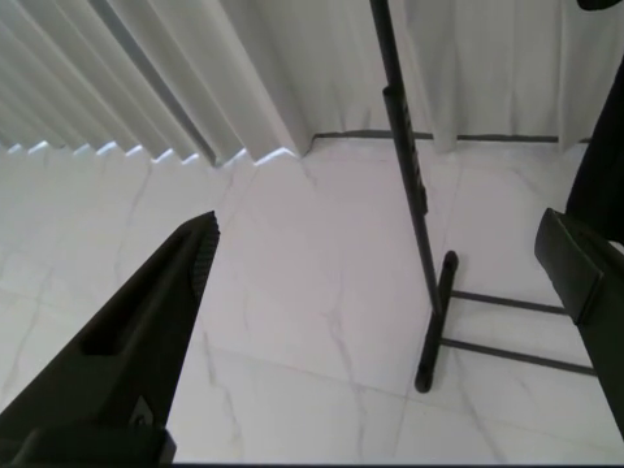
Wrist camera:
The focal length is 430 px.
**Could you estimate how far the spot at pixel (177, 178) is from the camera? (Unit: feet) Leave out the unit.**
6.1

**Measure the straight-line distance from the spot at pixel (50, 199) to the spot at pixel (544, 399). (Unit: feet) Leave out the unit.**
7.1

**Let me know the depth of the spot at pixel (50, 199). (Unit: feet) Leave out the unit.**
6.8

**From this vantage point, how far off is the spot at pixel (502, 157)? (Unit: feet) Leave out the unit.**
4.5

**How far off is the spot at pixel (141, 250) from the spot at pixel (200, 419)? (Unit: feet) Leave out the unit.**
2.4

